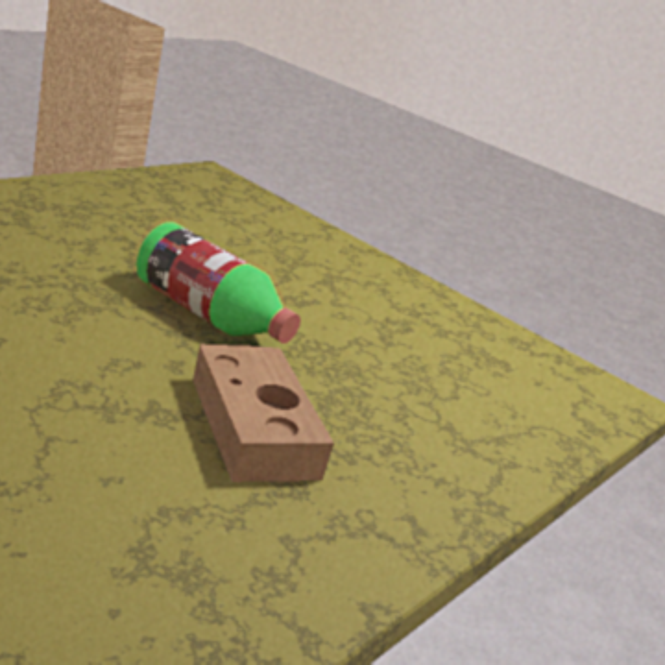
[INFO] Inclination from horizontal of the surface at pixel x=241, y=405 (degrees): 0
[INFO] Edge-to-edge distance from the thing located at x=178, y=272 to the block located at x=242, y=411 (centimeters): 2.9
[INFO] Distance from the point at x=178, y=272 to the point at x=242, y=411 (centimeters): 21.1
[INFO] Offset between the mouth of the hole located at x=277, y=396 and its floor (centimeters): 1.8
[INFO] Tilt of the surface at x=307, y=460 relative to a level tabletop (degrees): 90
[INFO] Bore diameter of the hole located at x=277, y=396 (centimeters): 3.6
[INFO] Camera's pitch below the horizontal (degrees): 26
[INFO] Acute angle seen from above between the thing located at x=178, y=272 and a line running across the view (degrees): 36
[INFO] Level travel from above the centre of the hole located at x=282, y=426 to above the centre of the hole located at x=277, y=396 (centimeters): 4.0
